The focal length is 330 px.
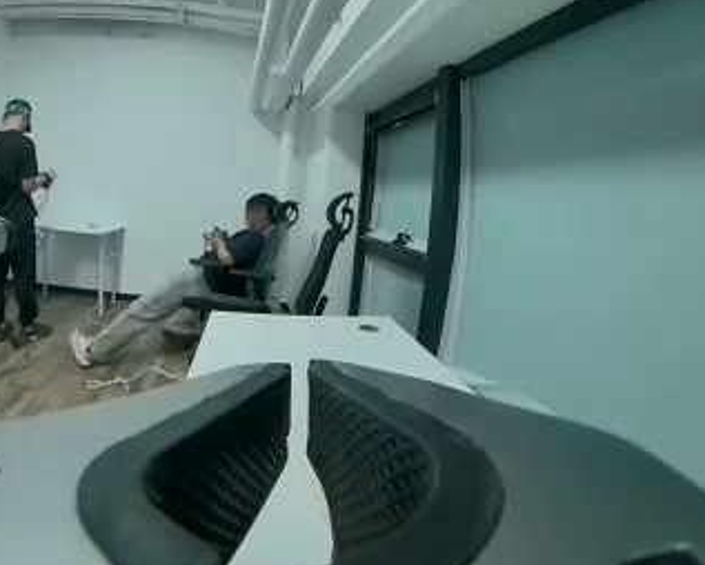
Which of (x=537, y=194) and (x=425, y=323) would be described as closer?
(x=537, y=194)

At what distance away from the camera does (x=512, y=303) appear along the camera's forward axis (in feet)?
3.933

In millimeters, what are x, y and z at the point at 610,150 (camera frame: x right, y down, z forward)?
(728, -321, 778)

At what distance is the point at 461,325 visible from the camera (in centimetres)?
148.1

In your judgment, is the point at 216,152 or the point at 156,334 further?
the point at 216,152

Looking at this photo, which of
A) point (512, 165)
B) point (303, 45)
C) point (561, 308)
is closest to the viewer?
point (561, 308)

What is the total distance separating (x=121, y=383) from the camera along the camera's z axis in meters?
1.713

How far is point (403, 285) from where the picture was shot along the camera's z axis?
1.949 metres

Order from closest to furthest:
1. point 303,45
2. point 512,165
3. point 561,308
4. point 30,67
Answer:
1. point 561,308
2. point 512,165
3. point 303,45
4. point 30,67

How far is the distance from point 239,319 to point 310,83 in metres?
1.932

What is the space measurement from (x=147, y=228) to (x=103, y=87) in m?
1.437

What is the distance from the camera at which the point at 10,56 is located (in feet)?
5.692

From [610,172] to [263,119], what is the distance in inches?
114.67

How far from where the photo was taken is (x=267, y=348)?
87.8 centimetres

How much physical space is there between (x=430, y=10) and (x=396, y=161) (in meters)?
1.045

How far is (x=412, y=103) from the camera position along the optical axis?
1598mm

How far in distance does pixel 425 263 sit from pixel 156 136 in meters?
2.660

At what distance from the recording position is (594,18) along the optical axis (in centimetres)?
68.6

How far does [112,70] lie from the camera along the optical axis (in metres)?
2.229

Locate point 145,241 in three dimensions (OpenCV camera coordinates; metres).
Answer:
(-1.919, -0.313, 2.772)

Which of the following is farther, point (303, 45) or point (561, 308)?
point (303, 45)

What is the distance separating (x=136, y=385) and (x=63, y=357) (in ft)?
1.930

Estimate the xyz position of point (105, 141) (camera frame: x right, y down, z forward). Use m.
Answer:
(-2.270, -1.204, 2.391)
